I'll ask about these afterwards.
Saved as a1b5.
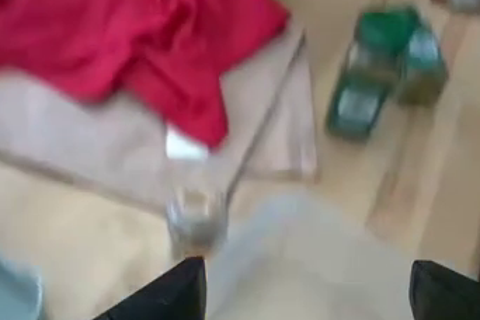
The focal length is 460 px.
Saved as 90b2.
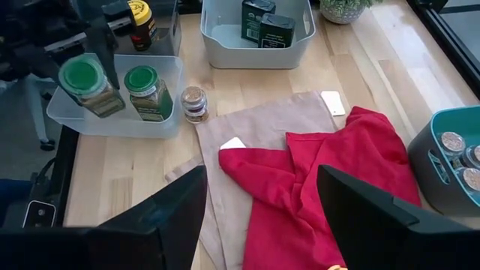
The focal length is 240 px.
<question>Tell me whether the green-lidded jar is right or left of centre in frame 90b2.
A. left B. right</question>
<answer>A. left</answer>
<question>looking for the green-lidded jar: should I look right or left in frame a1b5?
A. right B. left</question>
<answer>A. right</answer>
